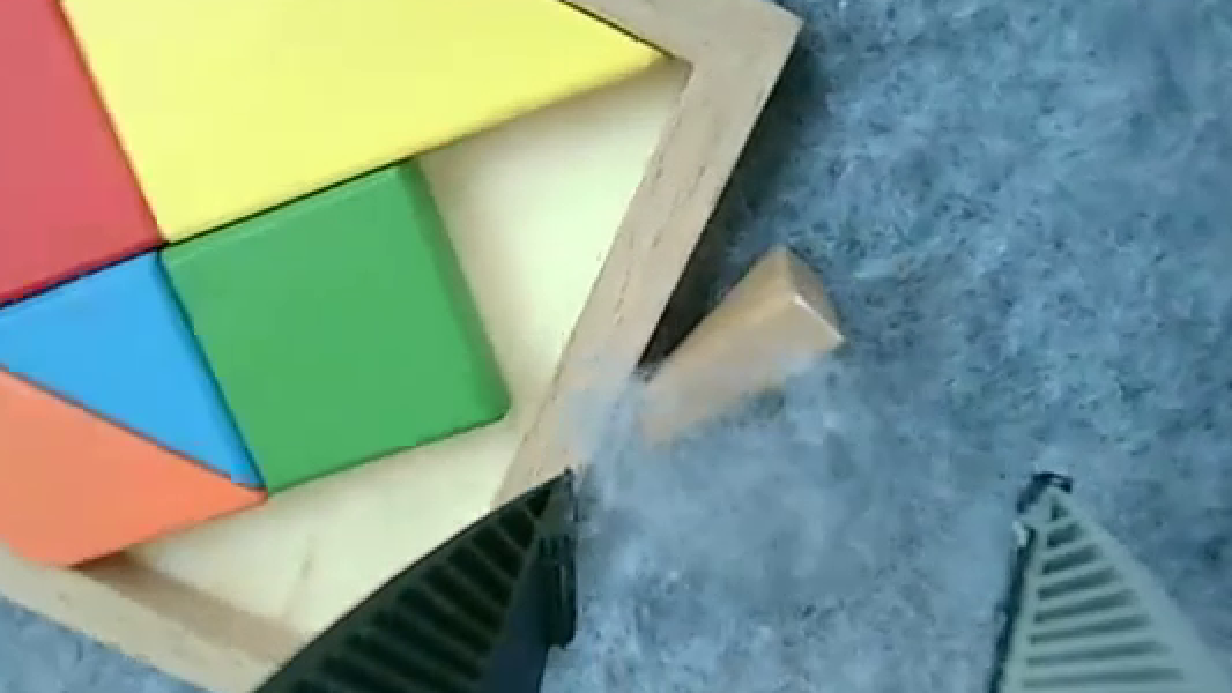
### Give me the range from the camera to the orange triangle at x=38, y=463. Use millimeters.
145 millimeters

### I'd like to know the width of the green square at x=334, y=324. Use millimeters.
36 millimeters

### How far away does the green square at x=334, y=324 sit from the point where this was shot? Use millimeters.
134 millimeters

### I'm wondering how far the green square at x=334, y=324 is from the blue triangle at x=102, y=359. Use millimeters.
33 millimeters

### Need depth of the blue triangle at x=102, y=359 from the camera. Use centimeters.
13.9 centimeters

